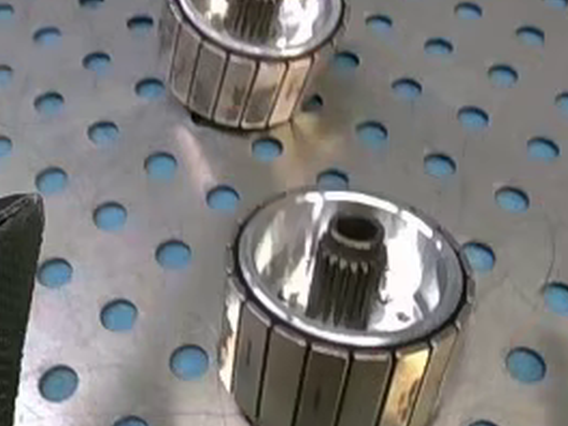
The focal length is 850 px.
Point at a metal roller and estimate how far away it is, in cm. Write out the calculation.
Pixel: (351, 291)
Edge pixels: (227, 311), (458, 334)
Size in the image = sqrt((458 - 227)^2 + (334 - 311)^2) = 232 px
Physical size ≈ 3.3 cm
Distance = focal length * physical size / size in the image = 850 * 3.3 / 232 = 12.1 cm
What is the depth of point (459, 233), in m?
0.153
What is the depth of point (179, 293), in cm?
14.6
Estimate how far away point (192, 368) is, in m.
0.137
